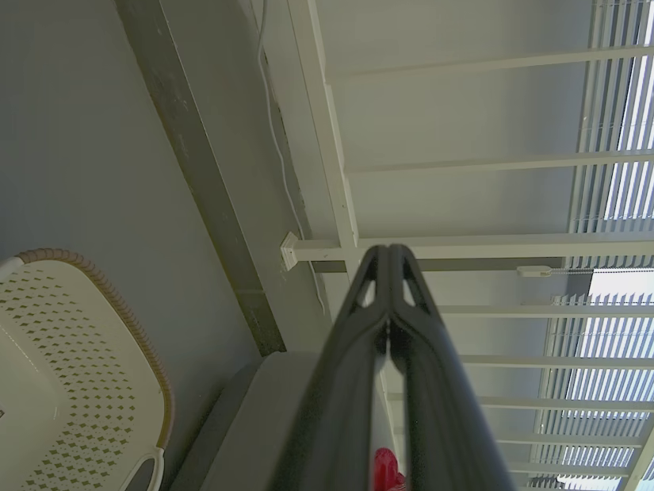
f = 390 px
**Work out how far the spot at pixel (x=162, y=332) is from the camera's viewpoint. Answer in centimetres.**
The estimated depth of the spot at pixel (x=162, y=332) from the camera is 68.5 cm.

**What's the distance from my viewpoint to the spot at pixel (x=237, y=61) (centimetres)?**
The depth of the spot at pixel (x=237, y=61) is 78.5 cm.

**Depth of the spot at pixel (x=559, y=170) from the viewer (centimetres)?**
Measured from the camera, the spot at pixel (x=559, y=170) is 93.2 cm away.

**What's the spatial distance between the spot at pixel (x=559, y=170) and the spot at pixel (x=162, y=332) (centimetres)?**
distance from the spot at pixel (x=559, y=170) to the spot at pixel (x=162, y=332) is roughly 97.7 cm

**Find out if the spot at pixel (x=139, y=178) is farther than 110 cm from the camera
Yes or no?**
No

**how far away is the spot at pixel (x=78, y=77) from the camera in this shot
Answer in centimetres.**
The spot at pixel (x=78, y=77) sits 54.2 cm from the camera.

